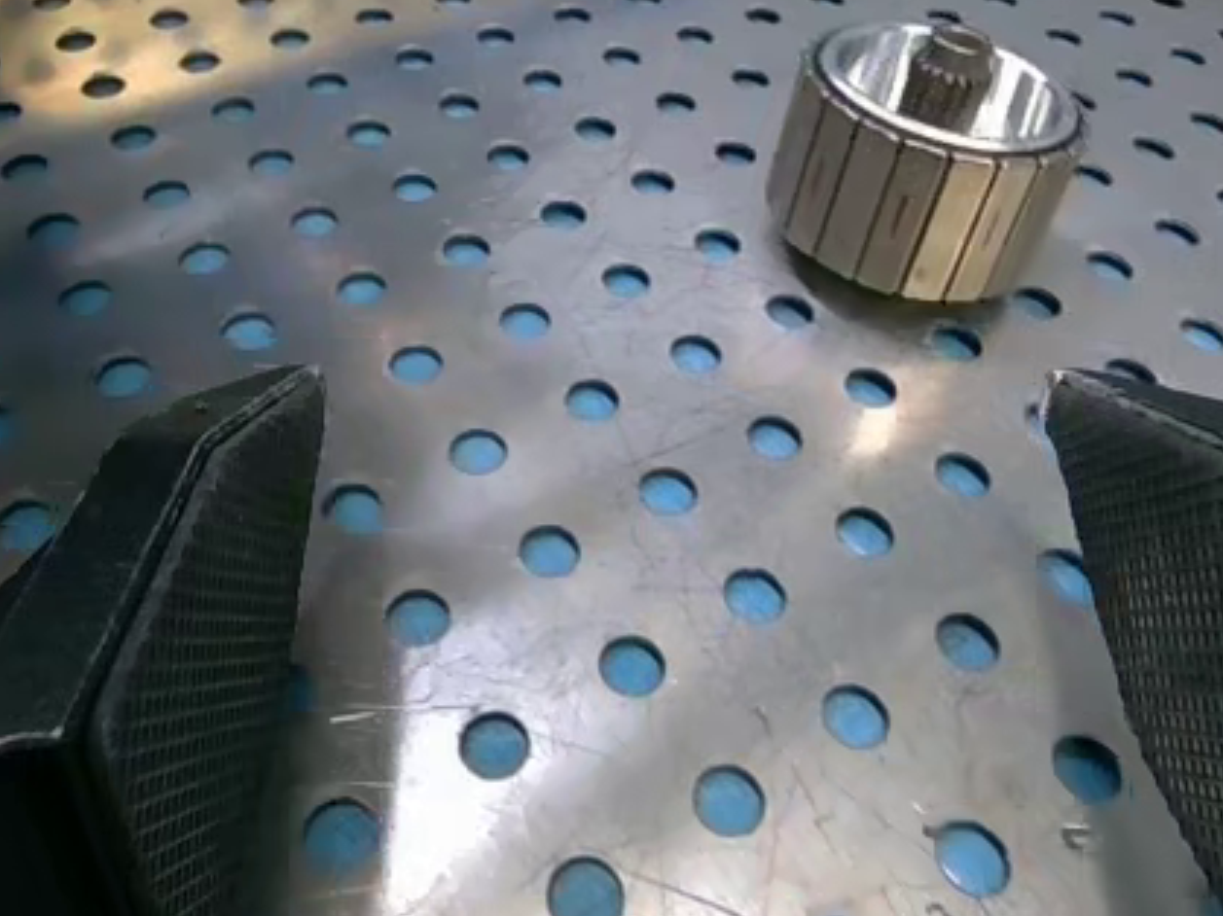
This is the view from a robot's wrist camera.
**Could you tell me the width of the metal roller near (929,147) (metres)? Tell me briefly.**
The breadth of the metal roller near (929,147) is about 0.036m.

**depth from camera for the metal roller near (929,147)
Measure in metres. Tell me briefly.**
The metal roller near (929,147) sits 0.138m from the camera.

